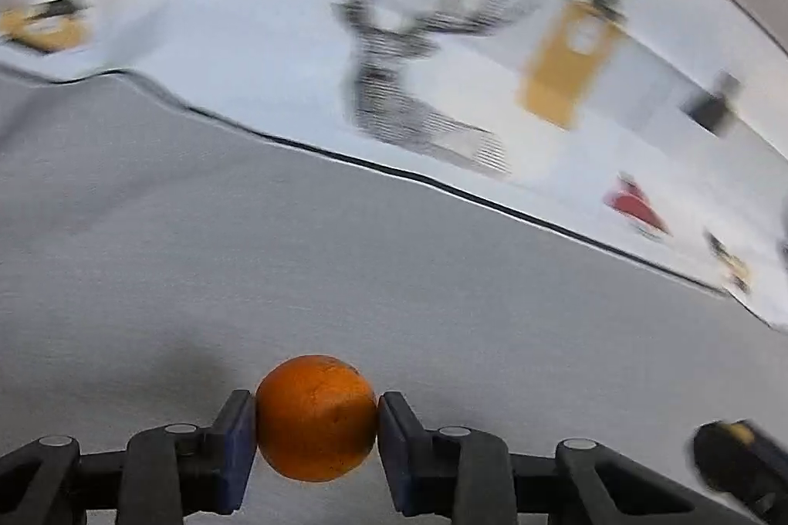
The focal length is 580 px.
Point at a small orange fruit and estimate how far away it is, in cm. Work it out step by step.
Pixel: (316, 406)
Opposite edges: (315, 355), (318, 481)
Size in pixels = √((318 − 315)² + (481 − 355)²) = 126 px
Physical size ≈ 3.4 cm
Depth = focal length × physical size / size in pixels = 580 × 3.4 / 126 = 15.7 cm
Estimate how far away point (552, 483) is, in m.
0.090
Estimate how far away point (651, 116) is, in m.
0.462
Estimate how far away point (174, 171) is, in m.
0.276
